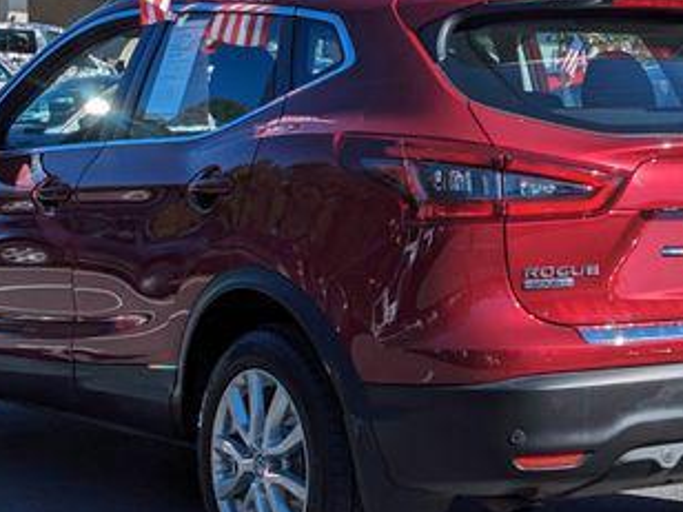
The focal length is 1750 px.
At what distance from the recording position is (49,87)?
21.7 feet

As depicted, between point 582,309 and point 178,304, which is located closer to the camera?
point 582,309

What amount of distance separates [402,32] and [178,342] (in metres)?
1.28

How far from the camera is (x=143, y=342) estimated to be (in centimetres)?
571

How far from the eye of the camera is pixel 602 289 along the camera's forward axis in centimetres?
462

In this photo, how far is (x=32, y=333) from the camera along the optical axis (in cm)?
636

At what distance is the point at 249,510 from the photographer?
5.22m

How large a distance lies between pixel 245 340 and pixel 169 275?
1.57 ft

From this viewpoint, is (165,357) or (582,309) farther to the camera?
(165,357)

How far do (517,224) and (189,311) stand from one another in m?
1.32

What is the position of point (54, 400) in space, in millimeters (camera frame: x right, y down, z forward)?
(-1025, 515, 6309)

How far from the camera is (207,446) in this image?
5.38 metres

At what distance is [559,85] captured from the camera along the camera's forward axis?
4.86 m

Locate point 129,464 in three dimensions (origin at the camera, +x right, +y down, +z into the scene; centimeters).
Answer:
(-86, 85, 717)

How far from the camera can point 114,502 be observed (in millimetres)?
6486

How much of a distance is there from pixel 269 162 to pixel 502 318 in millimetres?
976

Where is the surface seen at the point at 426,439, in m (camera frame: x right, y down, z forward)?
(0.22, 0.48, 4.56)

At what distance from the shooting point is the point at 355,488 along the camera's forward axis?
4841 mm

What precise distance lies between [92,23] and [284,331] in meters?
1.86

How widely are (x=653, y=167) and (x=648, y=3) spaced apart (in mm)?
706

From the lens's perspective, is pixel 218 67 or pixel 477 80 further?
pixel 218 67
